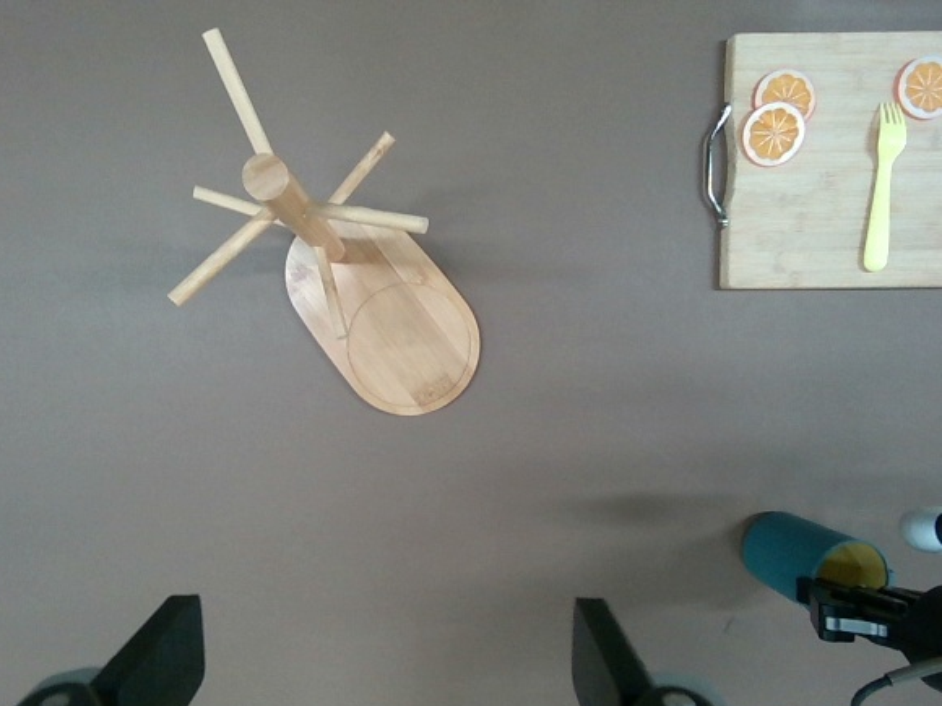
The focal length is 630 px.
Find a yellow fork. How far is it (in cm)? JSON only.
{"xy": [894, 125], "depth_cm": 59.4}
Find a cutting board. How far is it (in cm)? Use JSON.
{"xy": [796, 234], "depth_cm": 60.7}
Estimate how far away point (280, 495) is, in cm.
63.4
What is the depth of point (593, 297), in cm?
62.4
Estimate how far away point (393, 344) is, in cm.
61.3
